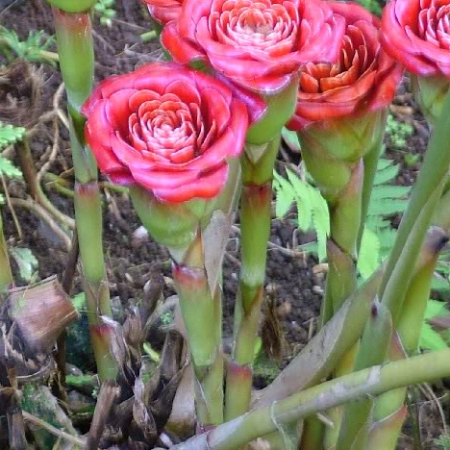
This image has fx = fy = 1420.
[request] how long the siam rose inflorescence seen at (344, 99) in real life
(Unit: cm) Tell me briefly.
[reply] It comes to about 10.7 centimetres.
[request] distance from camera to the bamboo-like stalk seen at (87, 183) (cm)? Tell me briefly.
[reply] Roughly 96.1 centimetres from the viewpoint.
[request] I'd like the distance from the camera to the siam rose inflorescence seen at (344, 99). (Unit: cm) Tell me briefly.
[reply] Looks like 79.3 centimetres.
